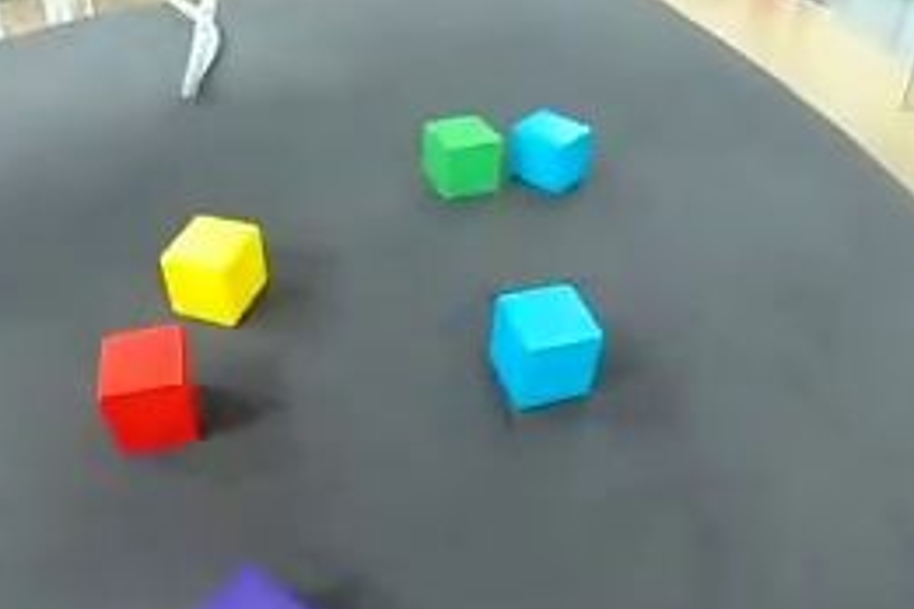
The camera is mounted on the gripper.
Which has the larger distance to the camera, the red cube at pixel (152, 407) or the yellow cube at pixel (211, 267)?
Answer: The yellow cube, by depth.
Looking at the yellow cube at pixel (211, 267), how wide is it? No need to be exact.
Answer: 41mm
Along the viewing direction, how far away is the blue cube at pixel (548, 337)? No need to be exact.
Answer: Looks like 248mm.
